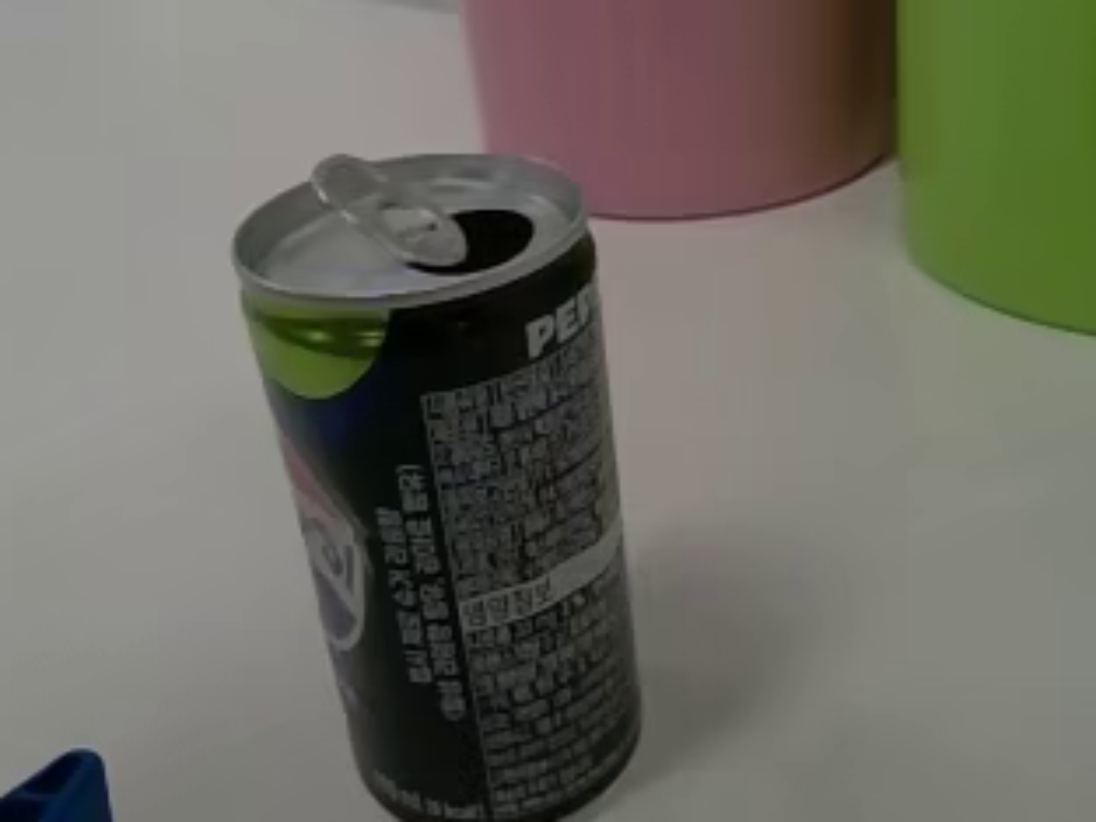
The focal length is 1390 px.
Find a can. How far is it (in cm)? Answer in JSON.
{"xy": [435, 390], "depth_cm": 18.6}
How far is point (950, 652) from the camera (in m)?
0.26
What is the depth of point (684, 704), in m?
0.25
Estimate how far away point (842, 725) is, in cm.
24.5
